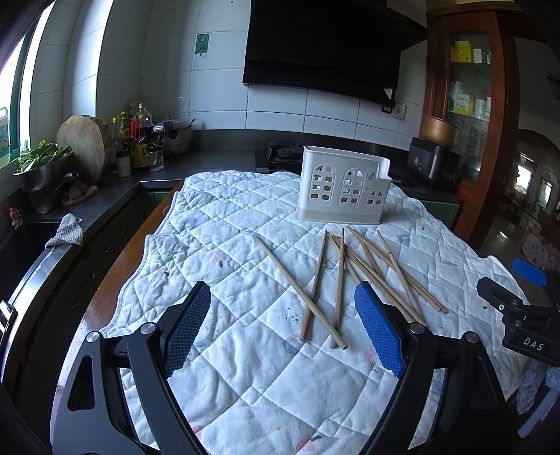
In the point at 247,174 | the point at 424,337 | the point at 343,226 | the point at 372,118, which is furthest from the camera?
the point at 372,118

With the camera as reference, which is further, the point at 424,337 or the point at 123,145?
the point at 123,145

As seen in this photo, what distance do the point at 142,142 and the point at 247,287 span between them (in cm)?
79.5

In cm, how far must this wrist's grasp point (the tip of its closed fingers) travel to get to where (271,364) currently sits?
11.2

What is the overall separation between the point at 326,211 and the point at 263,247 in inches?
6.39

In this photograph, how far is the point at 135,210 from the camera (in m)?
0.627

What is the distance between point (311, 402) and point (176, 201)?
1.523 ft

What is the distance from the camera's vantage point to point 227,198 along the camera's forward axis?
51.0 cm

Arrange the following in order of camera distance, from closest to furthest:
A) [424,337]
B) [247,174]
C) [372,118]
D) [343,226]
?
[424,337], [343,226], [247,174], [372,118]

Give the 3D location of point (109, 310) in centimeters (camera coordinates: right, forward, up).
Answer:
(-22.9, 20.0, -11.1)

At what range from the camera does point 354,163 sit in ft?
1.247

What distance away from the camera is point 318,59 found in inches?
33.87

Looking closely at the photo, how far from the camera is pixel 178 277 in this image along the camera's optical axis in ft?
0.887

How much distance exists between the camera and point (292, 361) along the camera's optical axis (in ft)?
0.606

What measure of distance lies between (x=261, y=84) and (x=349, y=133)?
58.5 centimetres

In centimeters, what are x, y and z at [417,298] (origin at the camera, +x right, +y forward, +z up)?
(20.0, 26.4, -10.6)

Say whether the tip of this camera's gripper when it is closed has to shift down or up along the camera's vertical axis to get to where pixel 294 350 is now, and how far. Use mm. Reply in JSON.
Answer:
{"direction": "down", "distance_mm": 93}

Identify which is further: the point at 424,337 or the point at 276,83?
the point at 276,83

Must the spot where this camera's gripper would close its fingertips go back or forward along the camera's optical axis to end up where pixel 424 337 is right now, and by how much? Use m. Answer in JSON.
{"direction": "back", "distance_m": 0.070}

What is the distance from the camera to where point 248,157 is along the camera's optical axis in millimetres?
981

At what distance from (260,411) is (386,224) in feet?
1.466

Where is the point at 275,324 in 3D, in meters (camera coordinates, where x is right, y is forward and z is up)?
(-0.008, 0.223, -0.109)

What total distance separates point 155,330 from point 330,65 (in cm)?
124.3

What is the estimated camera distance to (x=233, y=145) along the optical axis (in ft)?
3.649

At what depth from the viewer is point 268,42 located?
0.788 metres

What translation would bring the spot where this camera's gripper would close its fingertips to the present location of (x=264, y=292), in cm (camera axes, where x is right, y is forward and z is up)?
(-2.3, 13.3, -4.8)

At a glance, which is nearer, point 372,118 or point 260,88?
point 260,88
